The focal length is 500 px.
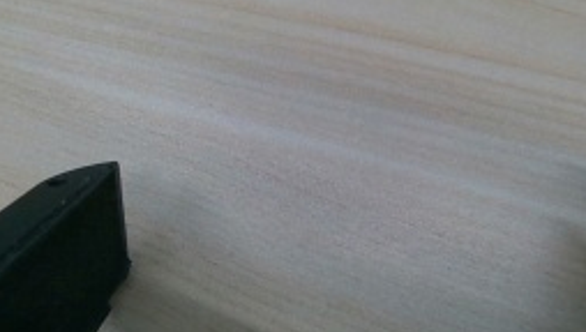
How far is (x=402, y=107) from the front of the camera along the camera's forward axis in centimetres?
11.3

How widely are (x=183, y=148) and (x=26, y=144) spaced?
3.5cm

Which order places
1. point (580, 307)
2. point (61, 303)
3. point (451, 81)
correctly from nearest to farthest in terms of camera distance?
point (61, 303), point (580, 307), point (451, 81)

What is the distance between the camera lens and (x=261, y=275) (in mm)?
100

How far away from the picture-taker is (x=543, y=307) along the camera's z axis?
9.5cm

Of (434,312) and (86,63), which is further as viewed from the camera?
(86,63)

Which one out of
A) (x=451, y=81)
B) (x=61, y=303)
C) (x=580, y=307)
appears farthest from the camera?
(x=451, y=81)

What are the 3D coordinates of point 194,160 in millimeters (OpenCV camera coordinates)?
(-21, -1, 110)

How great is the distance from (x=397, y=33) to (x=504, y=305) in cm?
6.7

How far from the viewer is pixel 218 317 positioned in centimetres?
9.7

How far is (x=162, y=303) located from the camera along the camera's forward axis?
0.099m

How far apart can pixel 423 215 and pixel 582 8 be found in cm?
7.1

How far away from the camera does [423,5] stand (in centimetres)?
12.4

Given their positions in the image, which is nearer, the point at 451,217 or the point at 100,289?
the point at 100,289

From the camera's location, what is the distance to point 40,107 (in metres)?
0.118

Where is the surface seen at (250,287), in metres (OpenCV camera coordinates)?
(-0.008, 0.024, 0.099)

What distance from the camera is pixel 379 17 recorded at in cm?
12.3

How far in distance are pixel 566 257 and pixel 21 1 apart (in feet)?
0.469

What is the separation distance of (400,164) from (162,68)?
6.0 cm

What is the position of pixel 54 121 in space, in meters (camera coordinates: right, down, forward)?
(-0.054, -0.010, 0.116)

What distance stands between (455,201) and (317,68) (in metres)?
0.044

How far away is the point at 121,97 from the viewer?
11.8 cm

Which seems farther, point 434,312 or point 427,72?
point 427,72
